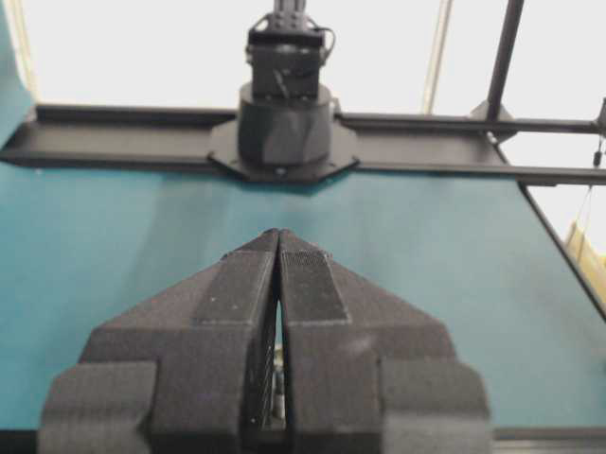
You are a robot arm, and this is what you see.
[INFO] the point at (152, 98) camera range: 1503 mm
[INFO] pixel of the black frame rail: (123, 132)
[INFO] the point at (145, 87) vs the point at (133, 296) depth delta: 911 mm
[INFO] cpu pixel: cpu not visible
